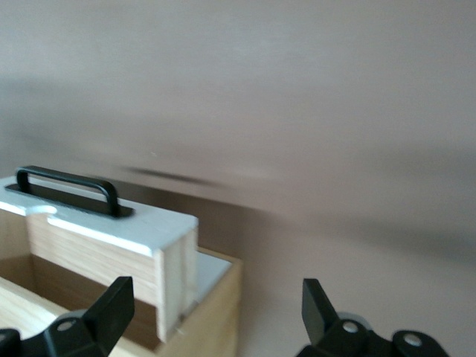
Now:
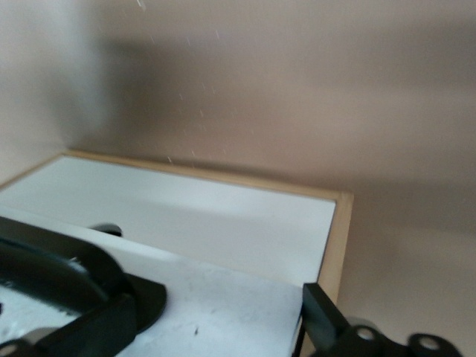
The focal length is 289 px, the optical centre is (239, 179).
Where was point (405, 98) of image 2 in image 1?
[254, 218]
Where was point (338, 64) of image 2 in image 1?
[228, 200]
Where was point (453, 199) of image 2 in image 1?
[278, 268]
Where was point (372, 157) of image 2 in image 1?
[244, 243]
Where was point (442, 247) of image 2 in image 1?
[279, 294]
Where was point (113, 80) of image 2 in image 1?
[126, 185]
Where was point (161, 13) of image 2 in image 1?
[156, 163]
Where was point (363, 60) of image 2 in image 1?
[237, 200]
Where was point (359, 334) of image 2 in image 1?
on the gripper
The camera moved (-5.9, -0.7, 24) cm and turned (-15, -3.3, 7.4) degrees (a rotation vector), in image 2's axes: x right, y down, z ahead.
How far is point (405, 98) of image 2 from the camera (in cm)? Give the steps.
Match in image 1: (254, 218)
Lens distortion: small
With the camera's turn undone = (254, 218) rotated by (15, 3.3, -7.4) degrees = (271, 139)
Disparity in x = 271 - 405 = -134 px
Pixels from centre = 271 - 239 = 32 px
Depth = (focal length * move right - pixels from centre * move ahead) / disparity = (289 * (-5.9) - 32 * 24) / (-134) = (-1705.1 - 768) / (-134) = -2473.1 / (-134) = 18.5 cm
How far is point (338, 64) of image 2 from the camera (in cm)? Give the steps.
Match in image 1: (228, 200)
Lens distortion: small
With the camera's turn undone = (228, 200) rotated by (15, 3.3, -7.4) degrees = (243, 124)
Disparity in x = 243 - 338 = -95 px
Pixels from centre = 243 - 239 = 4 px
Depth = (focal length * move right - pixels from centre * move ahead) / disparity = (289 * (-5.9) - 4 * 24) / (-95) = (-1705.1 - 96) / (-95) = -1801.1 / (-95) = 19.0 cm
